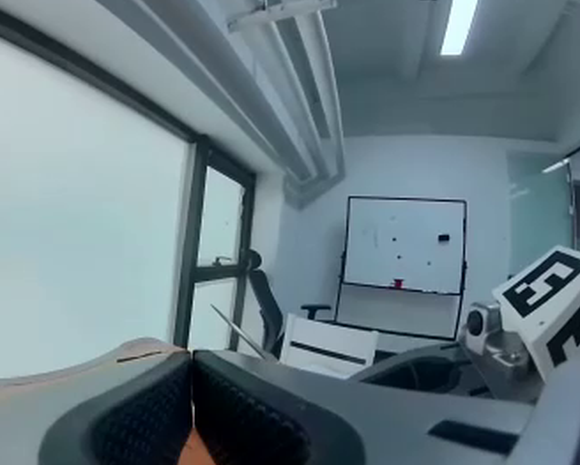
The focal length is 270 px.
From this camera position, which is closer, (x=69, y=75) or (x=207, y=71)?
(x=69, y=75)

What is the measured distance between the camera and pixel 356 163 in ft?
10.267

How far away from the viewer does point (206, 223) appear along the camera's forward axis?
171.0 cm

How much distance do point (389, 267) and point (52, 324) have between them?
2.721 metres

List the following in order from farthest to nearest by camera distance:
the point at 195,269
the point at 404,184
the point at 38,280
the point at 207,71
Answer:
the point at 404,184, the point at 195,269, the point at 207,71, the point at 38,280

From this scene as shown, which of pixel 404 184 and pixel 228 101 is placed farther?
pixel 404 184

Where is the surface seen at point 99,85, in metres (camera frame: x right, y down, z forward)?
(-0.705, -0.608, 0.787)

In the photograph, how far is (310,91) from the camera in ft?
9.812

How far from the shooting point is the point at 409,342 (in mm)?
2767

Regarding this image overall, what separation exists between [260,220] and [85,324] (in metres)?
1.626

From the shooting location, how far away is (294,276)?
3.060 meters

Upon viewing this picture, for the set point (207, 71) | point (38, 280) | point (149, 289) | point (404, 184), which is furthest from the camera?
point (404, 184)

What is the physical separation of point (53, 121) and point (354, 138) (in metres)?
3.035

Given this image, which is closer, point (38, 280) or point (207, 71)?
point (38, 280)

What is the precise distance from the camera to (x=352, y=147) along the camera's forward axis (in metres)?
3.154

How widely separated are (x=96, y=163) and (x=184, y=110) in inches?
21.67

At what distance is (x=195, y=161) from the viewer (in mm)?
1476

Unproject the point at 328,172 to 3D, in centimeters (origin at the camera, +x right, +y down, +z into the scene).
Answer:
(41.6, -62.9, 293.4)

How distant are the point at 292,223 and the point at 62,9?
2.526 m

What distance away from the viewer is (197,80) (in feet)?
3.259

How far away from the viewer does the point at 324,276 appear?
118.44 inches

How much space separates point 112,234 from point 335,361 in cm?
106.9

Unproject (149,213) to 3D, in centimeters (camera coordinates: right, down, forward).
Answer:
(-68.9, -9.9, 119.8)
